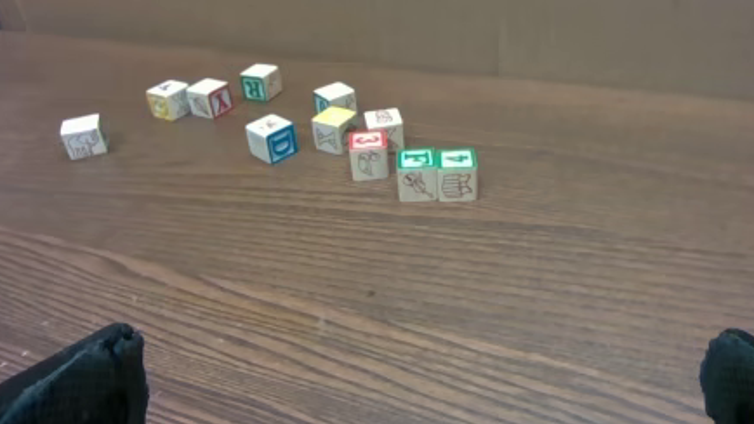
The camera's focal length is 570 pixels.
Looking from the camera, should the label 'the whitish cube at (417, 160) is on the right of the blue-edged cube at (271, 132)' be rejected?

no

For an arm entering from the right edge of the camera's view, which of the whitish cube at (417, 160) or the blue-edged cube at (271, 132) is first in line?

the whitish cube

